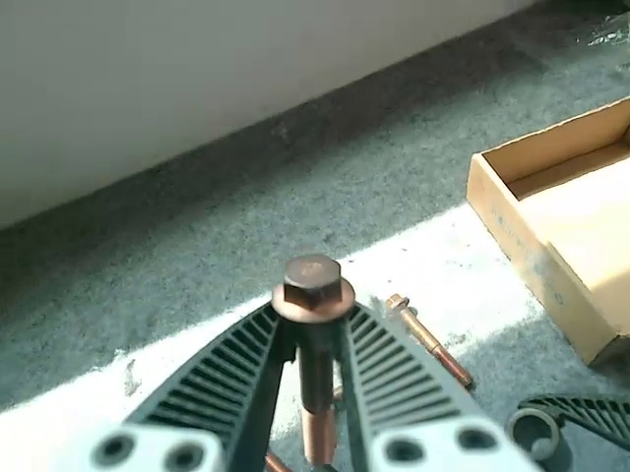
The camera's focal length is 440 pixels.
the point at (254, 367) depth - 9.9 cm
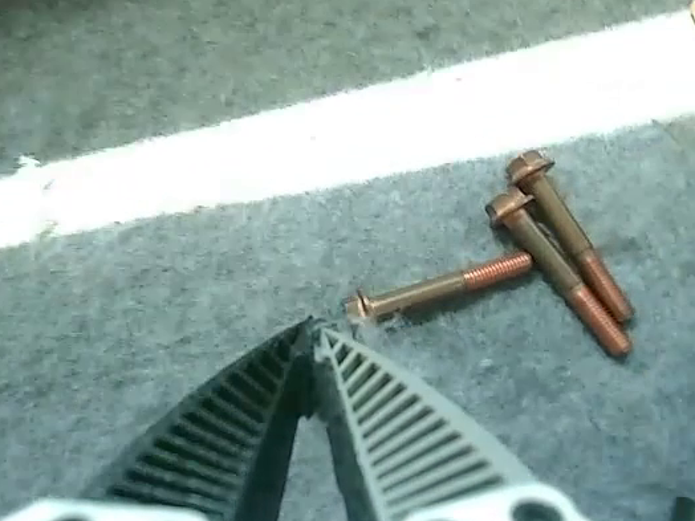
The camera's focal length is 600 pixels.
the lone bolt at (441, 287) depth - 22.6 cm
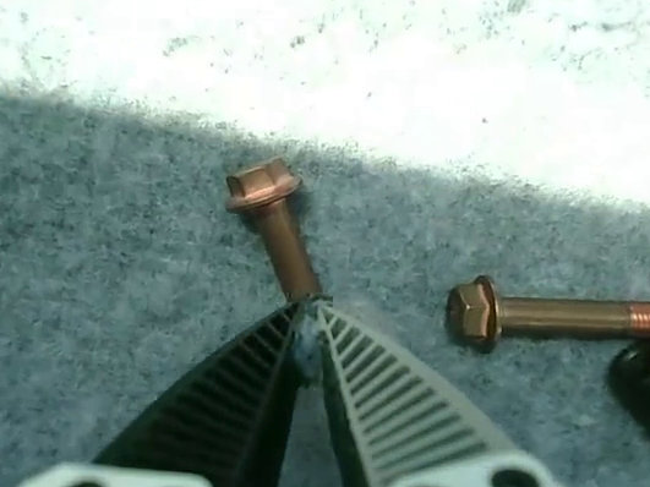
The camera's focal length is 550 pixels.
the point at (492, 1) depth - 14.4 cm
